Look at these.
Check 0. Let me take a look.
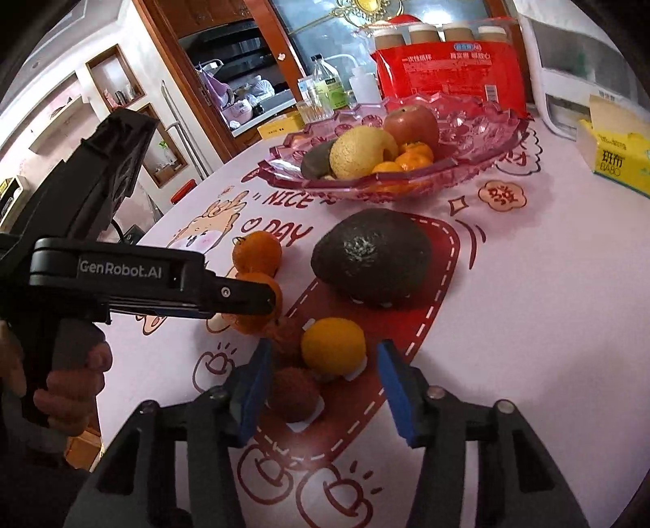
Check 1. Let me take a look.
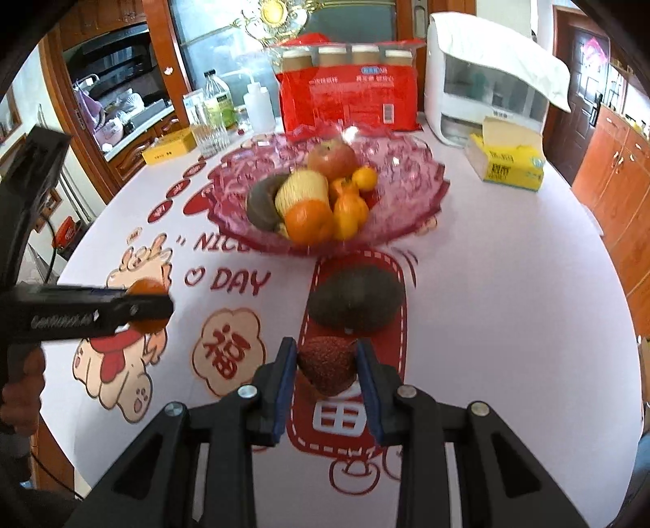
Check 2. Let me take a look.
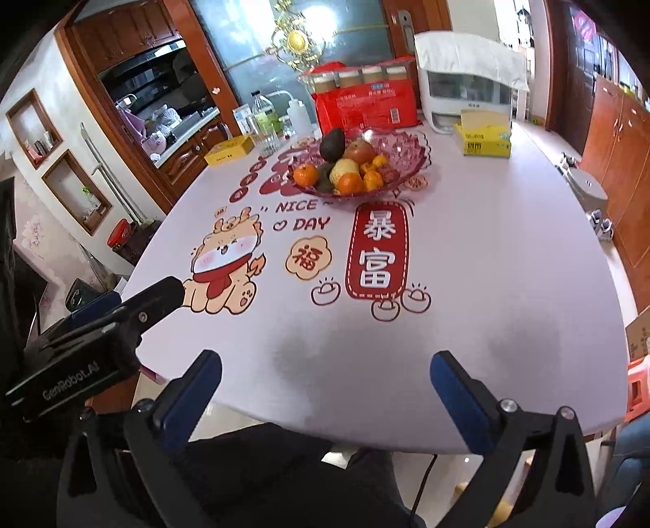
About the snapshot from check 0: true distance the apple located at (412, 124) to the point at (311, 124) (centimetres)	14
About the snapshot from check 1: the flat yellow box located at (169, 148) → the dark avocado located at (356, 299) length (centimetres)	66
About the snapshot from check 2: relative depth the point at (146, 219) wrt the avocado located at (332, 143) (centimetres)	92
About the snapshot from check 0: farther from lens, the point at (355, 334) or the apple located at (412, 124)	apple located at (412, 124)
